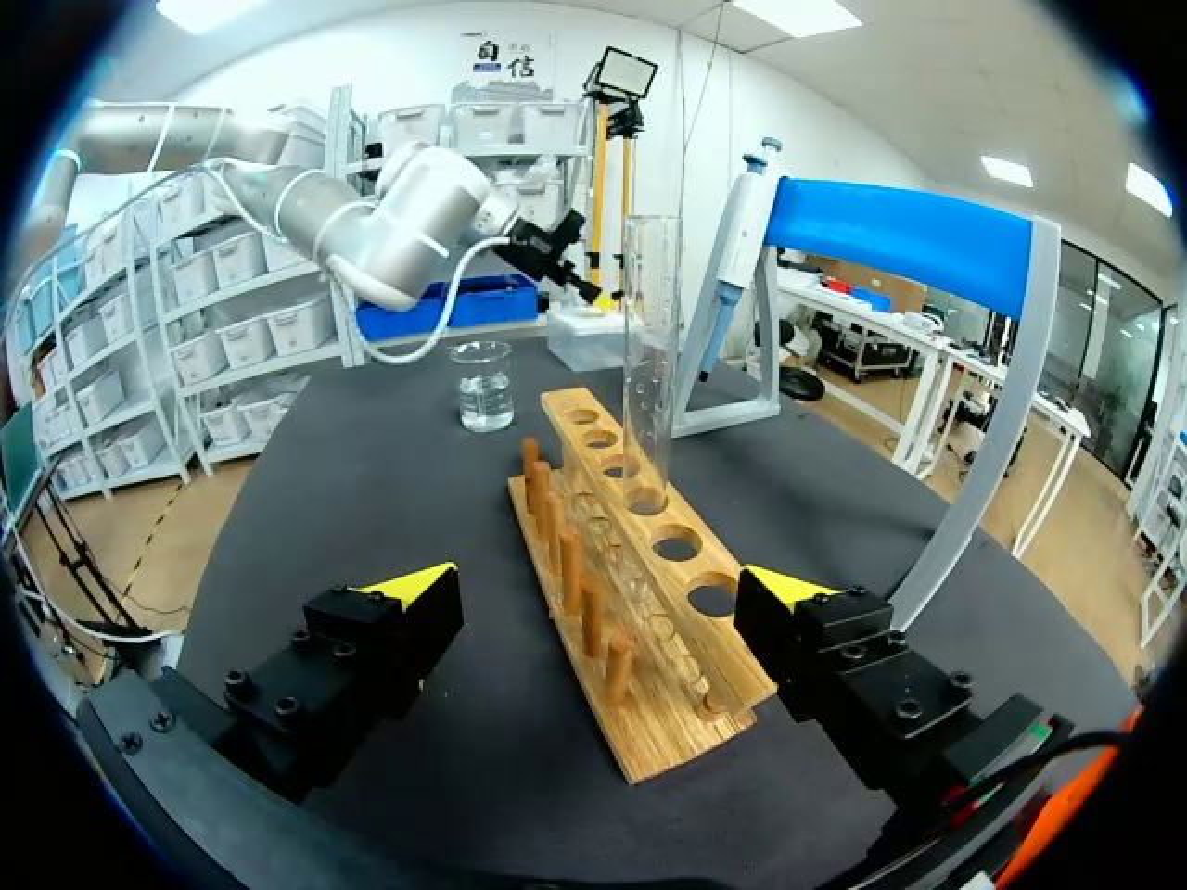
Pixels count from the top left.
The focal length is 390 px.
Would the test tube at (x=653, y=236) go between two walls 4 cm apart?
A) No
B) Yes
B)
